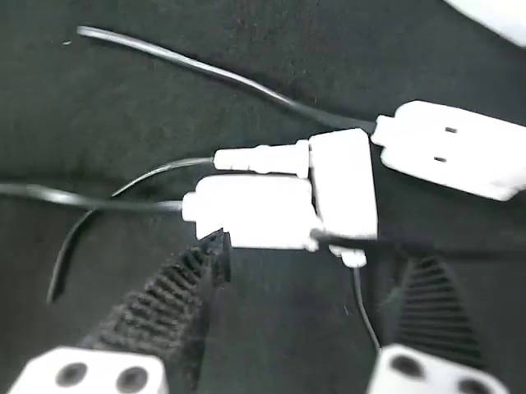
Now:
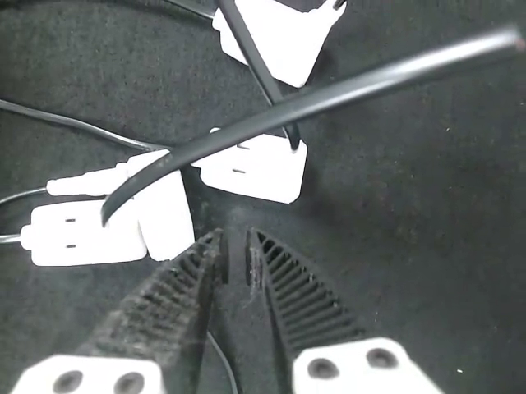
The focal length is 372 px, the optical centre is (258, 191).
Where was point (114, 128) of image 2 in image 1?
[280, 87]
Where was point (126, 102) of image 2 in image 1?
[297, 54]
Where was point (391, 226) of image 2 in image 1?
out of view
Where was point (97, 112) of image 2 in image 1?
[261, 66]
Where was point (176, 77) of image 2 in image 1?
[361, 23]
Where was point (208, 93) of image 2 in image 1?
[399, 47]
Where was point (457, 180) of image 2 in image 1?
out of view
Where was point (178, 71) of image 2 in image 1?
[365, 14]
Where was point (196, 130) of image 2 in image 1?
[375, 93]
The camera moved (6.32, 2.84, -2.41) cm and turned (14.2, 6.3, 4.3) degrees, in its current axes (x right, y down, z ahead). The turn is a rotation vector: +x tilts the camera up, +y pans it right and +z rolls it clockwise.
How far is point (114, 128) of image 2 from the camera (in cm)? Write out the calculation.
Same point in image 1: (280, 87)
Lens distortion: small
Corrected for the turn = (280, 87) rotated by (-14.2, -6.3, -4.3) degrees = (235, 182)
Shift in x = 235 − 114 = 121 px
Pixels from centre = 235 − 258 = -23 px
Depth = (focal length × move right − pixels from centre × move ahead) / shift = (372 × 6.32 − (-23) × (-2.41)) / 121 = (2351.04 − 55.43) / 121 = 2295.61 / 121 = 19.0 cm
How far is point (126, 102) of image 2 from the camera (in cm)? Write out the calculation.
Same point in image 1: (297, 54)
Lens distortion: small
Corrected for the turn = (297, 54) rotated by (-14.2, -6.3, -4.3) degrees = (248, 151)
Shift in x = 248 − 126 = 122 px
Pixels from centre = 248 − 258 = -10 px
Depth = (focal length × move right − pixels from centre × move ahead) / shift = (372 × 6.32 − (-10) × (-2.41)) / 122 = (2351.04 − 24.1) / 122 = 2326.94 / 122 = 19.1 cm
